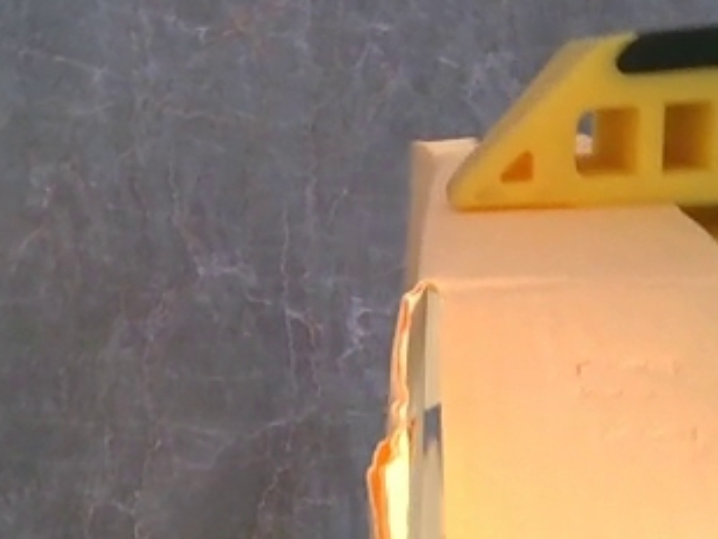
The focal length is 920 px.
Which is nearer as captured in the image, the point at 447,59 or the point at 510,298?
the point at 510,298

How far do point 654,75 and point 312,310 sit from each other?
0.959 ft

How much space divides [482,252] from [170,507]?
0.851 feet

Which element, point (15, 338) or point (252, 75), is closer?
point (15, 338)

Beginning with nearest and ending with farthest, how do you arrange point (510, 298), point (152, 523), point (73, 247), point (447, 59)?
point (510, 298) → point (152, 523) → point (73, 247) → point (447, 59)

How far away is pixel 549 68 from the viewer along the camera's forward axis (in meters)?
0.153

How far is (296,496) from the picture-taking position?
14.77 inches

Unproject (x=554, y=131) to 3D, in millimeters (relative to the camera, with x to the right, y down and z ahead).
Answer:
(31, -22, 150)

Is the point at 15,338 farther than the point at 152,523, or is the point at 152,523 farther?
the point at 15,338

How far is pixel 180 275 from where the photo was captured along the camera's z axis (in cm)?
41.5

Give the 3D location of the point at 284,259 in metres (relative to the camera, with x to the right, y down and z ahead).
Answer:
(-0.035, -0.004, 0.433)

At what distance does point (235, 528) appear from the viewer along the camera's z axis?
1.187 feet

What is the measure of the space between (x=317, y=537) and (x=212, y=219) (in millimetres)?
158

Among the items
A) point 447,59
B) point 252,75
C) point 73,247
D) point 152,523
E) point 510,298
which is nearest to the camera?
point 510,298

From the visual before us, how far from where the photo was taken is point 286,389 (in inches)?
15.71

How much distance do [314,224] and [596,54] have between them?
30.7 cm

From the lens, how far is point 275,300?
1.379 ft

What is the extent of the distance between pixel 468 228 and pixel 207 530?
0.822ft

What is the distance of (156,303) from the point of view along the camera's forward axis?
0.405m

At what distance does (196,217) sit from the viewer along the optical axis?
0.433 metres

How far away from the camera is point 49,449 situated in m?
0.360

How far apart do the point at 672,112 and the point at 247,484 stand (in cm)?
27.0

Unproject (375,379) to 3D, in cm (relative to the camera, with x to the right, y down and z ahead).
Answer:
(0.7, 5.0, 41.2)
